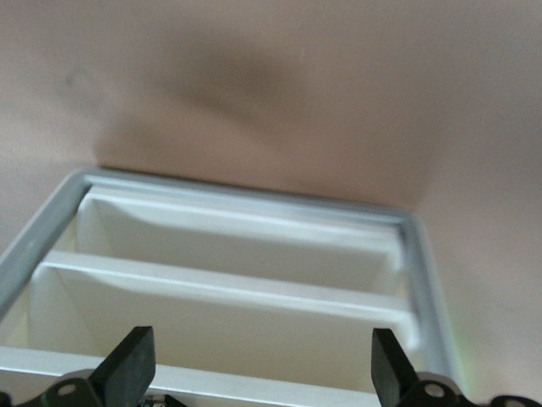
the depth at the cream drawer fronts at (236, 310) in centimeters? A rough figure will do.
26 cm
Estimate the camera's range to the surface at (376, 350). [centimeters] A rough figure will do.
14 cm
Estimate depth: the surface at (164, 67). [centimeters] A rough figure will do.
24 cm
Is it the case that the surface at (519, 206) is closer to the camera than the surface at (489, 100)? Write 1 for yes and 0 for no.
0
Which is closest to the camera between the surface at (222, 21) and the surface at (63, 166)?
the surface at (222, 21)
